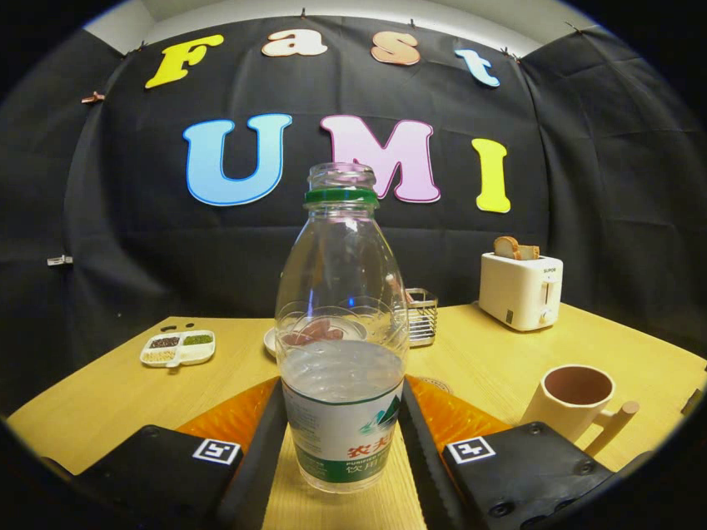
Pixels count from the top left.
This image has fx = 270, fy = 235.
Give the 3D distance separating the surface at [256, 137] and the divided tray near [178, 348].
Around 61.1 cm.
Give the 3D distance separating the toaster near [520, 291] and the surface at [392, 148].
Around 54.1 cm.
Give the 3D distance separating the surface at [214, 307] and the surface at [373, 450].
Around 69.1 cm.
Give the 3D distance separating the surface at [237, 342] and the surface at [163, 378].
Around 19.1 cm.
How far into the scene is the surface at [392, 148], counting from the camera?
About 70.0 cm from the camera.
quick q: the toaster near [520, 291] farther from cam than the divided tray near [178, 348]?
yes
